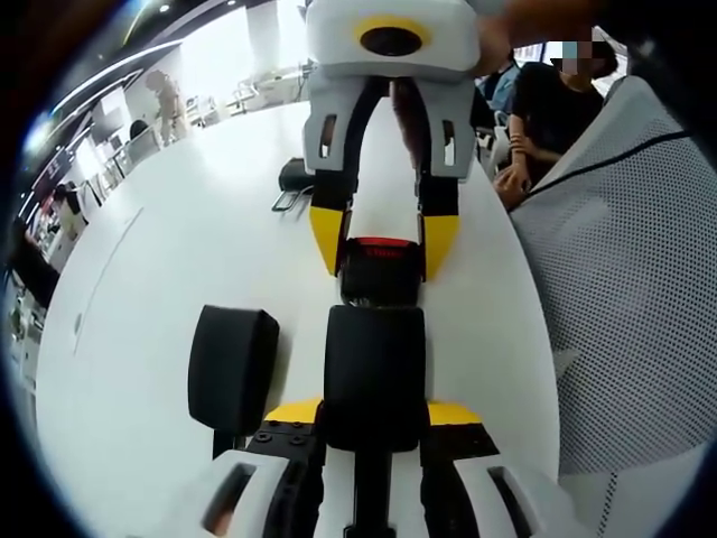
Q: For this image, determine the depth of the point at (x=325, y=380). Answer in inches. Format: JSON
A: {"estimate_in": 4.0}
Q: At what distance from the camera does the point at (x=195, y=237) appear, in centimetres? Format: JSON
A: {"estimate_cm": 19.5}
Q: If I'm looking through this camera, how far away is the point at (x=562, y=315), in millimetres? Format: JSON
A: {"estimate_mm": 145}
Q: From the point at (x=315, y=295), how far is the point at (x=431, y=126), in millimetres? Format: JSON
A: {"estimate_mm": 130}
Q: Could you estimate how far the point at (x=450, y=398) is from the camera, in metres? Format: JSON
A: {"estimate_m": 0.123}
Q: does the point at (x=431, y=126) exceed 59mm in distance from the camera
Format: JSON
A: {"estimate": true}
